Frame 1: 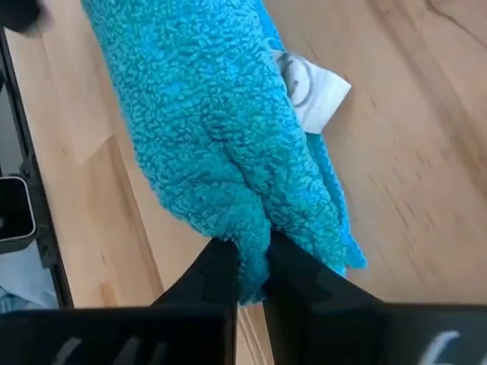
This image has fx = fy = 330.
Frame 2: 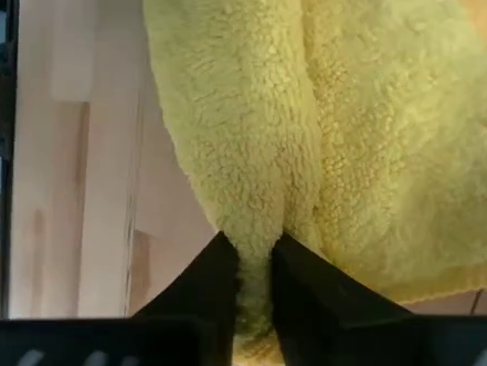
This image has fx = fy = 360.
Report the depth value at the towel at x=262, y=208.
96 millimeters
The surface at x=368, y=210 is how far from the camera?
97 millimeters
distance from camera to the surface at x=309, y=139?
100 millimeters
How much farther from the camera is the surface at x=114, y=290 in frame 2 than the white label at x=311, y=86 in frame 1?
69 millimeters
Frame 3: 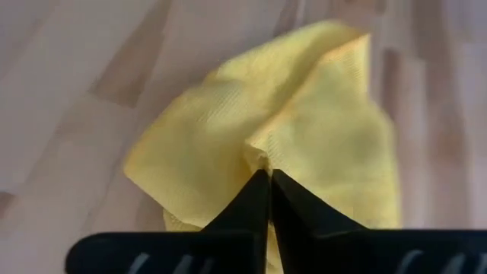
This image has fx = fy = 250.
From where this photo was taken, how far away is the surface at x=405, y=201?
178 millimeters
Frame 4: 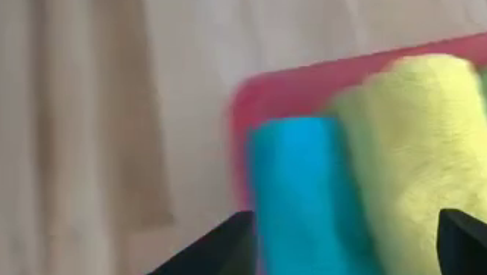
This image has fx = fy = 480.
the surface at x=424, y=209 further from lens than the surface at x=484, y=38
no
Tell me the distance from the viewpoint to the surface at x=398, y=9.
295 millimeters
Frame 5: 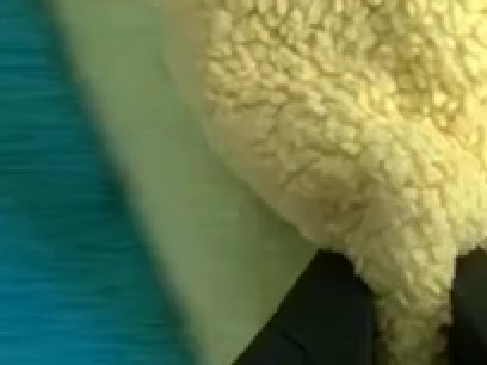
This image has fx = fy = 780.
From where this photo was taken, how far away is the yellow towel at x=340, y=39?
98 millimeters
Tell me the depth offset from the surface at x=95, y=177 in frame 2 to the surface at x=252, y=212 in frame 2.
-80 millimeters
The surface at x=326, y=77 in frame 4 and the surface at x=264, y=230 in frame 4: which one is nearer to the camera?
the surface at x=264, y=230 in frame 4
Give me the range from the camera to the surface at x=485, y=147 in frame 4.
187 millimeters
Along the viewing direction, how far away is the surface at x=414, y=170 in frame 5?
89 millimeters
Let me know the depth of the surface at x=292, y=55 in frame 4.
303 millimeters
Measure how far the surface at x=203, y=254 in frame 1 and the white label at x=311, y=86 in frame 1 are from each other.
59 millimeters
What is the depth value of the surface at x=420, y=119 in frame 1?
92 millimeters
